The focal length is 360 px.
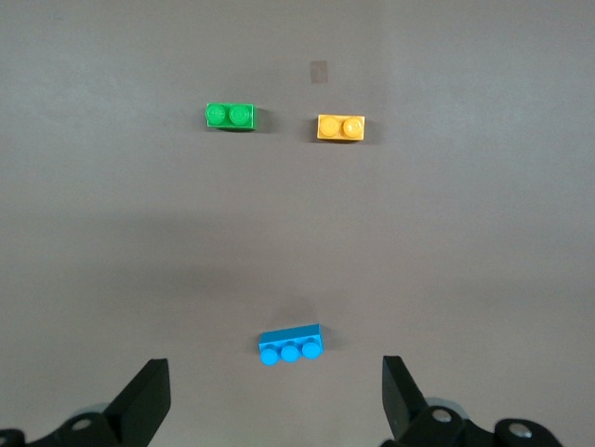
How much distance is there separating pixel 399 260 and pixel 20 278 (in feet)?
1.98

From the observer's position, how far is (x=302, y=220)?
1.789ft

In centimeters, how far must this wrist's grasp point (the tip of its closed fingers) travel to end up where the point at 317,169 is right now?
39.6

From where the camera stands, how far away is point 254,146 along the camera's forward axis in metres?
0.53

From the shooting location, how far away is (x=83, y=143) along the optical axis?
534 mm

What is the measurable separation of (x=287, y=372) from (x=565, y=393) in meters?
0.46

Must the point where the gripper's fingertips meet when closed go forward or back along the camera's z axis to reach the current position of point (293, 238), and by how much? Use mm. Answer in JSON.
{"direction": "forward", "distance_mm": 387}

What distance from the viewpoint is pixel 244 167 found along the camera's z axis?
53.3cm

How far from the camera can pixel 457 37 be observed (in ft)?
1.61

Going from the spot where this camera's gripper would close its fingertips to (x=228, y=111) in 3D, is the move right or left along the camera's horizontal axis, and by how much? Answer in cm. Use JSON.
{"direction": "left", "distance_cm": 8.7}

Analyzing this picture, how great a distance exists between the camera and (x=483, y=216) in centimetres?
53.4

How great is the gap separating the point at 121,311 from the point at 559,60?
0.75m

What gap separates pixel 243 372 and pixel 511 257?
46.4 cm

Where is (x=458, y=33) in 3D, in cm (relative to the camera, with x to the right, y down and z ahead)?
(21.7, -26.6, 48.8)

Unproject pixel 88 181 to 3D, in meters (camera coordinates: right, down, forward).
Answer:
(-0.322, -0.070, 0.544)

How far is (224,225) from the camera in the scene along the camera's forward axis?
0.55 m

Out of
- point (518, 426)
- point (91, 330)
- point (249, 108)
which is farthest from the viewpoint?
point (91, 330)

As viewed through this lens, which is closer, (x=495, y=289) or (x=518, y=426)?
(x=518, y=426)

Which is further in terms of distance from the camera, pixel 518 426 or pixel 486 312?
pixel 486 312

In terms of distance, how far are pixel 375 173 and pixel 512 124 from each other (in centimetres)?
20.5

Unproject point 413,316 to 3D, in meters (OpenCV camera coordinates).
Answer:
(0.178, 0.140, 0.568)

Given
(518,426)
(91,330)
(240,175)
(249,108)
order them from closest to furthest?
1. (518,426)
2. (249,108)
3. (240,175)
4. (91,330)

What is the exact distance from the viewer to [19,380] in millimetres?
612

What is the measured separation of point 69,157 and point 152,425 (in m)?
0.53

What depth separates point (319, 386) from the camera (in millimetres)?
598

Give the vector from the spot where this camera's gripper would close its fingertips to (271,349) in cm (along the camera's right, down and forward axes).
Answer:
(-3.2, 11.9, 37.2)

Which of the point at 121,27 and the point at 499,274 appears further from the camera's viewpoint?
the point at 499,274
